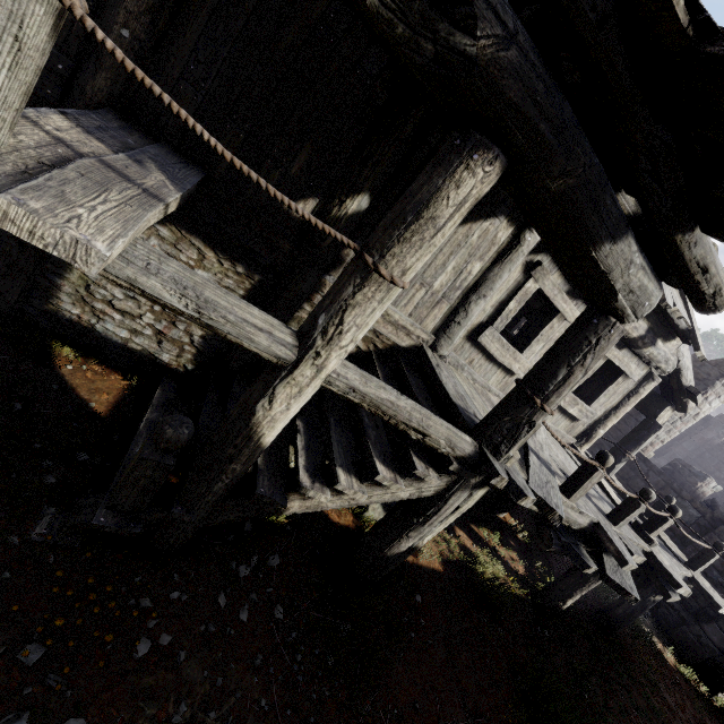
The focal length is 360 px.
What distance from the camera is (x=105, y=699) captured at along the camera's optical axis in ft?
8.46

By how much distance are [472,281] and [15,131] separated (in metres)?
4.85

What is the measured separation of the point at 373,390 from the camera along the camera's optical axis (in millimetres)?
3090

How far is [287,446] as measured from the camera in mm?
4039

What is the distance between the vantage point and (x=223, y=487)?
10.5ft

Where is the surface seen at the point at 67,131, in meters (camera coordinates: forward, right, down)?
(2.51, -2.04, -1.60)

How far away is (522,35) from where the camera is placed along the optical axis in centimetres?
199

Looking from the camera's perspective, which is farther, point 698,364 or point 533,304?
point 698,364

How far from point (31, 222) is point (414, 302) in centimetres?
427

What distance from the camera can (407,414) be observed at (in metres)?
3.29

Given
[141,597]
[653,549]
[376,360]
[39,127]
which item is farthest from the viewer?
[653,549]

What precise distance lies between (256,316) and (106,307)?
116 inches

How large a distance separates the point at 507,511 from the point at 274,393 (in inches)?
318

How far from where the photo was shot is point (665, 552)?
730 cm

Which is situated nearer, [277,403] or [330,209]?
[277,403]

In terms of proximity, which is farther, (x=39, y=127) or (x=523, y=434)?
(x=523, y=434)

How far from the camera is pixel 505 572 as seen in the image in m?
6.97

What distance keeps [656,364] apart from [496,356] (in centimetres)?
367

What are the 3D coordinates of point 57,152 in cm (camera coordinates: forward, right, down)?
(225, -190, -131)

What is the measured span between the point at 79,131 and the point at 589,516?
6.84 meters

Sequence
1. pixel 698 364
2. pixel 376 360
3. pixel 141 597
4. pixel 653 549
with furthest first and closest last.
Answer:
pixel 698 364 > pixel 653 549 > pixel 376 360 > pixel 141 597

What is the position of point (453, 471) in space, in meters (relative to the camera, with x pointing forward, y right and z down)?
(3.87, 0.97, 1.17)

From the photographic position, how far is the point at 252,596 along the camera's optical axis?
12.1ft
